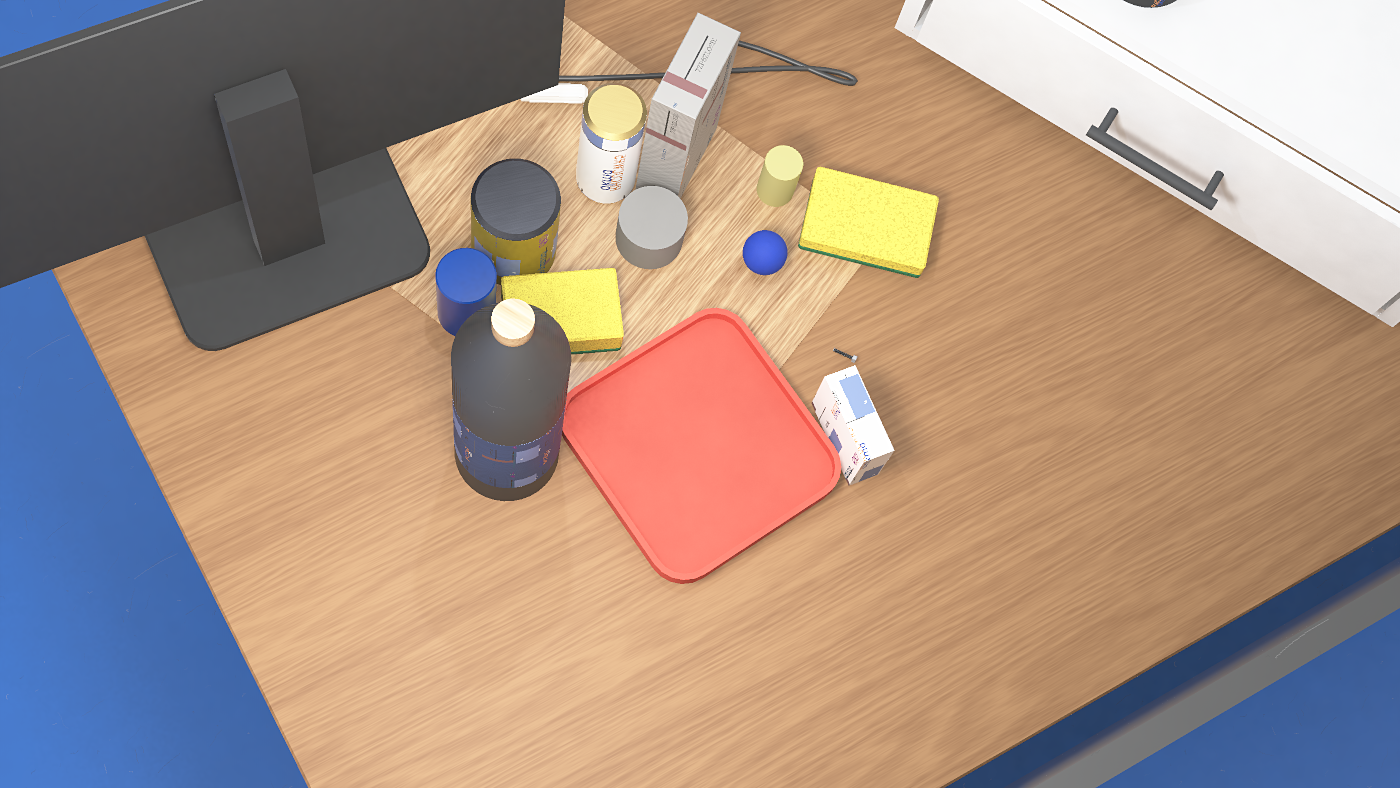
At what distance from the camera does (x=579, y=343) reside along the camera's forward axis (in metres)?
1.661

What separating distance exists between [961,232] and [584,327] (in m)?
0.362

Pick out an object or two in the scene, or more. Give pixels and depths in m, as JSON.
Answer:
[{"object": "ball", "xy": [765, 252], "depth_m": 1.696}, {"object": "sponge", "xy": [575, 305], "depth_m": 1.663}]

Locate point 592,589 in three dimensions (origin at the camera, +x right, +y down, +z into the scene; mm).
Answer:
(-89, 162, 1624)

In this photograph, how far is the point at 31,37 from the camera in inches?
94.14

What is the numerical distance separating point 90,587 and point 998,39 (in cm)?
117.2

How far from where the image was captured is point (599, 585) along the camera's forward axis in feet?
5.333

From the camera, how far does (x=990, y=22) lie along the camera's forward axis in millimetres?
1715

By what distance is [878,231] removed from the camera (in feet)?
5.670

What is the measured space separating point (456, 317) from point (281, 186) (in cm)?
18.4

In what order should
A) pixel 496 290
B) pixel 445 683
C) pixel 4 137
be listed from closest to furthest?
pixel 4 137 → pixel 445 683 → pixel 496 290

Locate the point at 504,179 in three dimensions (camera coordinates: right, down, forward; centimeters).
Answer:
(-16.1, -17.6, 161.3)

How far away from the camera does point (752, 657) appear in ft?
5.314

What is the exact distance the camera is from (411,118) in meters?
1.602

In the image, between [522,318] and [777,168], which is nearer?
[522,318]

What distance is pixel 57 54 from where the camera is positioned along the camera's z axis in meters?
1.292

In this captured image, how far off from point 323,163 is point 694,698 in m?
0.533

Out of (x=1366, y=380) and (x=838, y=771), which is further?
(x=1366, y=380)
